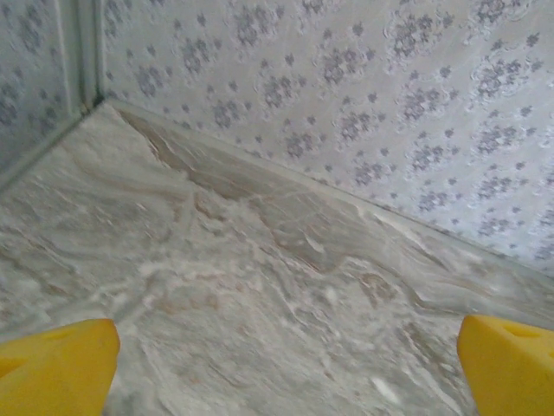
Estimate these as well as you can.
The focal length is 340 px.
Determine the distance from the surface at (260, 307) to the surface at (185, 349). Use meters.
around 0.087 meters
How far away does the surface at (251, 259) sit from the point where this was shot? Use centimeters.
around 39.4 centimeters
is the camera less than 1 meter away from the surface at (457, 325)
yes
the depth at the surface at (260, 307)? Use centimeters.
around 36.1 centimeters
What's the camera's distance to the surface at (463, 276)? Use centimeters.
around 50.5 centimeters
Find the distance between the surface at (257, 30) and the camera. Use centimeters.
around 40.3 centimeters
